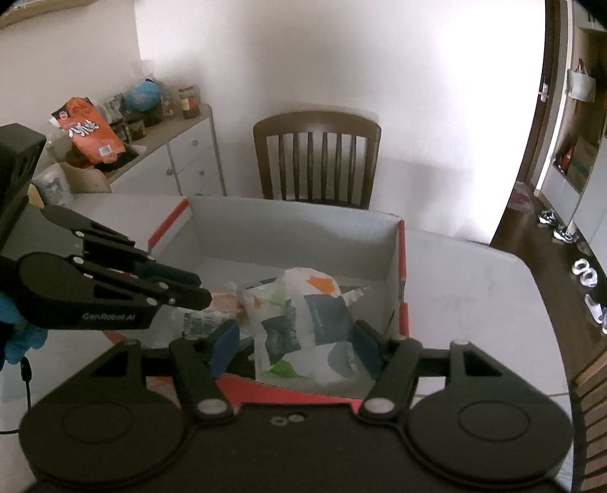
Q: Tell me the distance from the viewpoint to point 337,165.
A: 102.8 centimetres
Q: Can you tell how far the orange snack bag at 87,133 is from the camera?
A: 54.5 centimetres
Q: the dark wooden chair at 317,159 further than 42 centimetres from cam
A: yes
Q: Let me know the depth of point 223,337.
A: 10.5 centimetres
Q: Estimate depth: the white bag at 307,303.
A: 23.2 centimetres
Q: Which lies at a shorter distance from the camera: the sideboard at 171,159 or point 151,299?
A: point 151,299
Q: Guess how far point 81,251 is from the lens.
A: 13.9 centimetres
